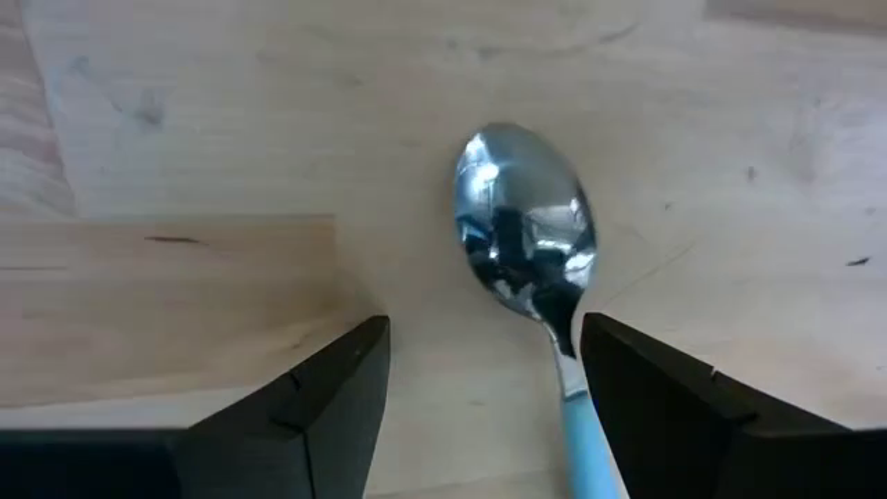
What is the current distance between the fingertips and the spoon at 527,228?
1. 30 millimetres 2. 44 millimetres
1. 30 millimetres

